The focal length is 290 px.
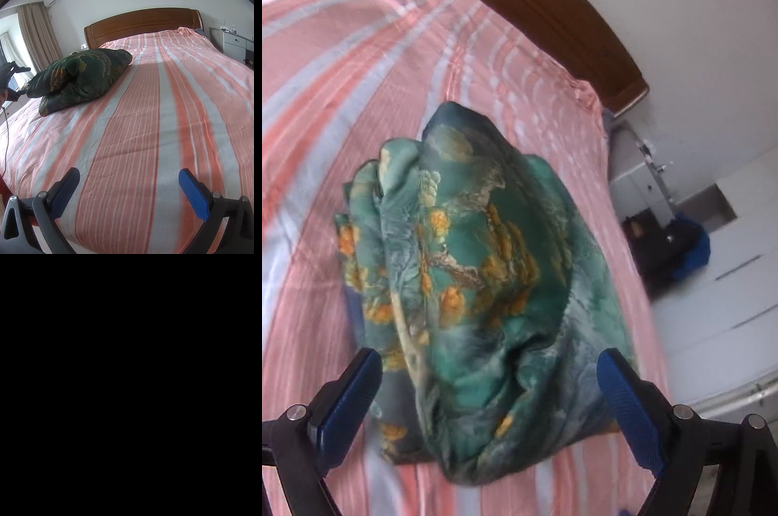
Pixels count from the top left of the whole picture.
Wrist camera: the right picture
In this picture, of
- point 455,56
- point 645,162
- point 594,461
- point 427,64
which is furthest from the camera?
point 645,162

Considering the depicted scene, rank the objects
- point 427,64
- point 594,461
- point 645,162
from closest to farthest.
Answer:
point 594,461 → point 427,64 → point 645,162

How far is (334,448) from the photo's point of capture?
5.4 cm

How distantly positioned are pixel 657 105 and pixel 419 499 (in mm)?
2312

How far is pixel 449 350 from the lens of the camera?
0.422ft

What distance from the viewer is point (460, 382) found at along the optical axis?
5.02 inches

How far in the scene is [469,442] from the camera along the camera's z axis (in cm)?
12.2

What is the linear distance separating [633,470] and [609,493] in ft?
0.331

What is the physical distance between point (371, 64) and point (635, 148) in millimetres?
1844

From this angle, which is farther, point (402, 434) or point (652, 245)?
point (652, 245)

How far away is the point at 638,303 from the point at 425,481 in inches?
28.71

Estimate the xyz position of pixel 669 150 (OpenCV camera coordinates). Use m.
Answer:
(1.251, -0.890, 2.087)

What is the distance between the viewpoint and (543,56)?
1.245m

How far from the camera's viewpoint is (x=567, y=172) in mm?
853

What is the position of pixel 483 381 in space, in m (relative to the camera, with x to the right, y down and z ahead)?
(-0.016, 0.058, 0.129)

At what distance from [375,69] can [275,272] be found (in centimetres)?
35.4

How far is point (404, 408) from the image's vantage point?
0.145m

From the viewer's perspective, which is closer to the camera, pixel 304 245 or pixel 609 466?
pixel 304 245

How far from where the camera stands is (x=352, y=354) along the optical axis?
171 mm

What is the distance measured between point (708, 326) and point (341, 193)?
2.508 meters

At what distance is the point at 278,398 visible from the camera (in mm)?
114

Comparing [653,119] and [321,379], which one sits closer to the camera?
[321,379]

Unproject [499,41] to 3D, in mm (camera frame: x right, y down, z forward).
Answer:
(-59, -936, 1012)
